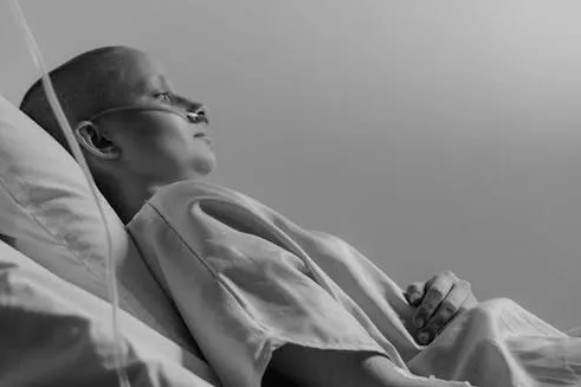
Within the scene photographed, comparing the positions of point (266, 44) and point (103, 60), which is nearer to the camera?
point (103, 60)

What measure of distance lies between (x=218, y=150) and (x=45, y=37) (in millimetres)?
391

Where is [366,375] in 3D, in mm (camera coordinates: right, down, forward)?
(66, 158, 1066)

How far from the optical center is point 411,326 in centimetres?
151

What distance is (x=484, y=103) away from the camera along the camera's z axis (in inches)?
98.0

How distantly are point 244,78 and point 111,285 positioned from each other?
160 cm

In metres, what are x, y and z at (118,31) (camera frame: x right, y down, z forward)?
(-0.33, -0.31, 2.35)

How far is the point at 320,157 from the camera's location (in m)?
2.40

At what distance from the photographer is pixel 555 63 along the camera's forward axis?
8.28 ft

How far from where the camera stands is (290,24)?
2431 millimetres

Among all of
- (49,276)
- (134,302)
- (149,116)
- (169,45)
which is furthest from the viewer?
(169,45)

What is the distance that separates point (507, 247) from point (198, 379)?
5.36 feet

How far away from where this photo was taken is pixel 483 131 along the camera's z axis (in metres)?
2.48

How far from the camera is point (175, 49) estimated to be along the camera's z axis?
7.77ft

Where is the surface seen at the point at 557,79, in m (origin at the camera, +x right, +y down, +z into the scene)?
(0.55, -0.24, 2.52)

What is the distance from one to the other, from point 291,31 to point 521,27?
487mm

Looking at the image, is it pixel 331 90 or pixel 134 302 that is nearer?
pixel 134 302

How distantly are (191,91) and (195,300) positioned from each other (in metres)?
1.23

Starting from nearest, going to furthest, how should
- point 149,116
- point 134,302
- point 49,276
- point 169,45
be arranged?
point 49,276 < point 134,302 < point 149,116 < point 169,45

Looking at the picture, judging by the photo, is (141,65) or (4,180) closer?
(4,180)

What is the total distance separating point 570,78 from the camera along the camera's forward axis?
2527mm

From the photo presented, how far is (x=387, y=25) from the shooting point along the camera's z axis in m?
2.48

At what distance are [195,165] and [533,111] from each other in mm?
1068
